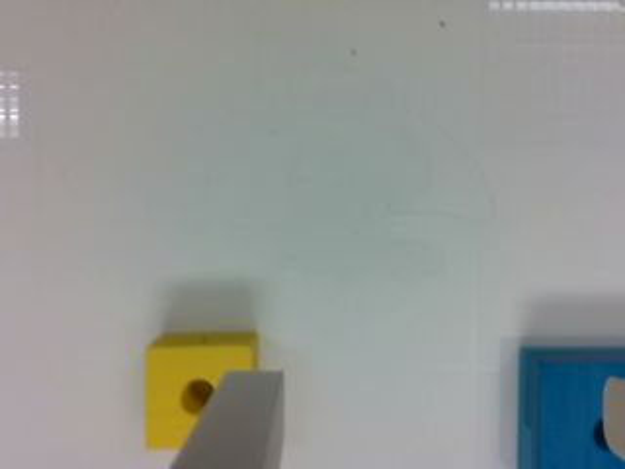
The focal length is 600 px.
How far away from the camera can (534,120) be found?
0.31 m

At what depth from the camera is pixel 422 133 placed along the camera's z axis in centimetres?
31.1

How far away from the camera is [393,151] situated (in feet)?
1.02

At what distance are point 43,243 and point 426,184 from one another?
20.0 cm

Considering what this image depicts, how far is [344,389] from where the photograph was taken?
315mm

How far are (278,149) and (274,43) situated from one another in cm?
5.4

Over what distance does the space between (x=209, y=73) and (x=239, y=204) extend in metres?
0.07

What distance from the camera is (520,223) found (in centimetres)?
31.2

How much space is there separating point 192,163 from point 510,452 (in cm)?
22.4

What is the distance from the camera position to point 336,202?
1.022ft

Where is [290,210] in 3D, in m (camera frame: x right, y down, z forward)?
(-0.012, -0.012, 0.312)

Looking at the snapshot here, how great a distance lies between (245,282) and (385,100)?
0.12 m

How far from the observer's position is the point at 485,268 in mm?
313

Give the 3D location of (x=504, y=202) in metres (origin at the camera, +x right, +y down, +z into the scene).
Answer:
(0.099, -0.016, 0.312)

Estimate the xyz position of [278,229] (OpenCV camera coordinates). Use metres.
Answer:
(-0.019, -0.002, 0.312)

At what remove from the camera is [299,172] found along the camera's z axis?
31.1cm

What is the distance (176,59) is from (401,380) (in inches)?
7.97

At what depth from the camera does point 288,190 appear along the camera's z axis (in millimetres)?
311
